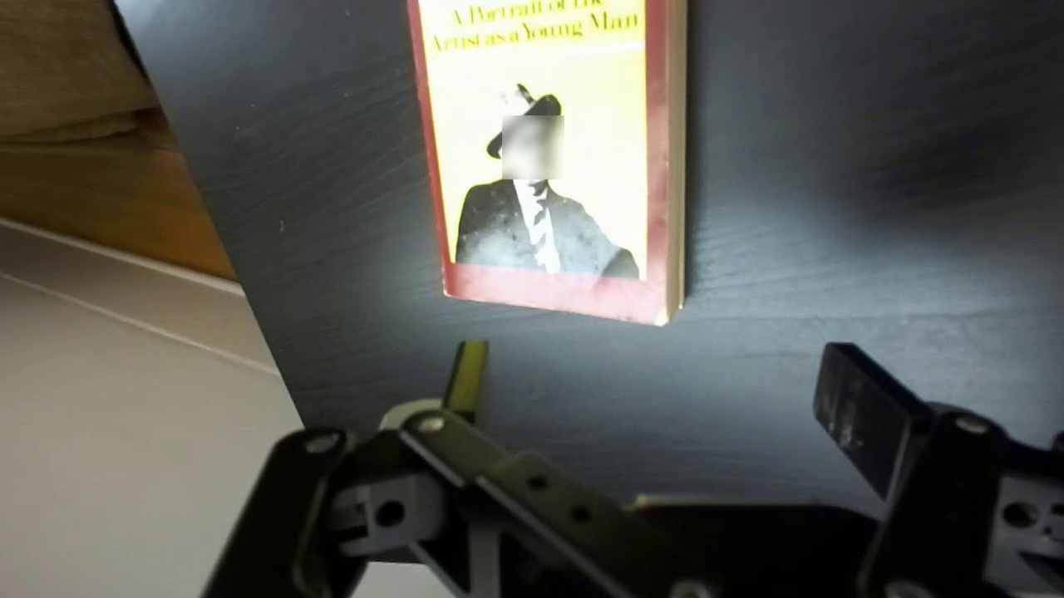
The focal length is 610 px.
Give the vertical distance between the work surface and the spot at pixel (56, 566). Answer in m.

0.066

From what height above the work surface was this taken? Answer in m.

0.226

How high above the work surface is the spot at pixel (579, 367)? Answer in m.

0.000

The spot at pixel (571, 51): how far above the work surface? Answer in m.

0.016

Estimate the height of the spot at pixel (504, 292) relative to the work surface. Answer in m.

0.018

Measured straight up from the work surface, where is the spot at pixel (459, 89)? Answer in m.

0.015

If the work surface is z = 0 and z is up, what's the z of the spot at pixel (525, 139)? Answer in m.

0.017

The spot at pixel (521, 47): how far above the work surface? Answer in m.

0.015

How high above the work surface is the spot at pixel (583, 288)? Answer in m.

0.019

